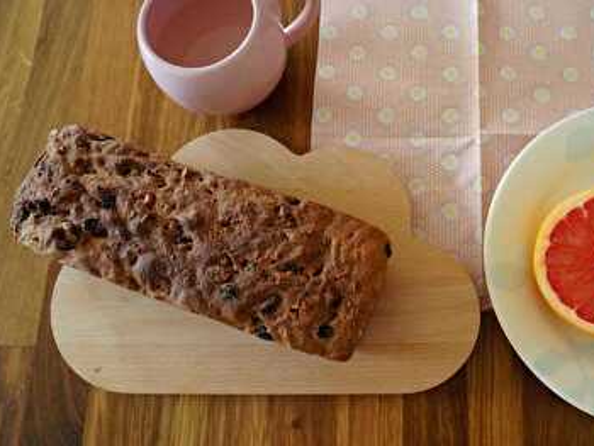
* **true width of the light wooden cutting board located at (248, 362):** 7.5 inches
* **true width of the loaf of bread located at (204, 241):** 3.5 inches
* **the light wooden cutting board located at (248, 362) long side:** 11.7 inches
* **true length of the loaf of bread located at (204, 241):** 9.8 inches
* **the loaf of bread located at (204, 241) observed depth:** 21.8 inches
